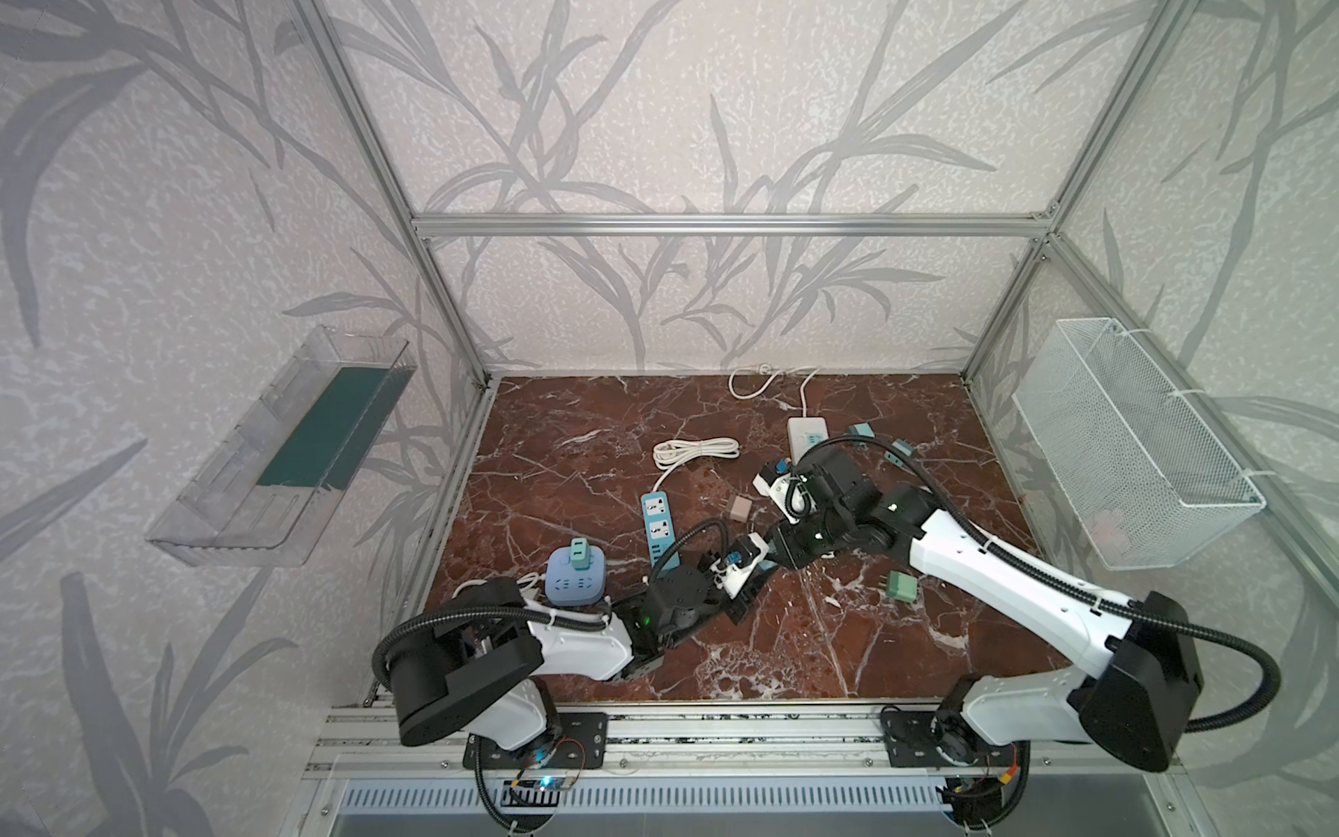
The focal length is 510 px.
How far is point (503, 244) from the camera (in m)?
1.02
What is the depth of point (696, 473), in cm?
107.1
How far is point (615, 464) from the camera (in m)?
1.09
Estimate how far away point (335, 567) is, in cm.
80.7
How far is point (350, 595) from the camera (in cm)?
83.6
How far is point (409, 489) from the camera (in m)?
1.01
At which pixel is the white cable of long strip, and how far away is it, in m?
(814, 370), 1.256 m
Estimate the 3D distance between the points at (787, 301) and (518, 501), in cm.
71.0
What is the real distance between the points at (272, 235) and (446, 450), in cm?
55.2
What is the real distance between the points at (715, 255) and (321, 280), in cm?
67.3
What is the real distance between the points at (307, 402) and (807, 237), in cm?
89.7
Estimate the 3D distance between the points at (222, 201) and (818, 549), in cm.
84.9
